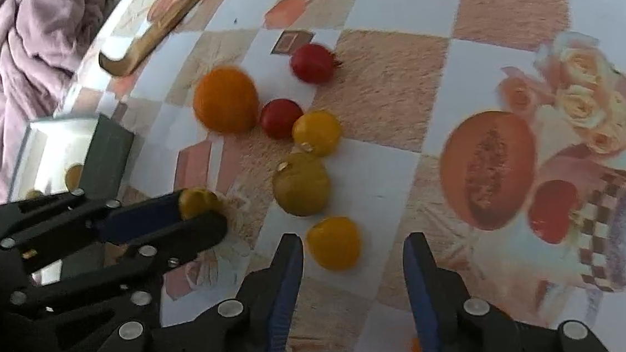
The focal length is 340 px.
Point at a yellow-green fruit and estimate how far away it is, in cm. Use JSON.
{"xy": [302, 186], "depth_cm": 13.8}
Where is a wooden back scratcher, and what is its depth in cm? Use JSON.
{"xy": [142, 46], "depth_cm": 26.4}
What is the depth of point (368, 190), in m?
0.15
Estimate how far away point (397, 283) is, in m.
0.13
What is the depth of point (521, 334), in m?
0.07
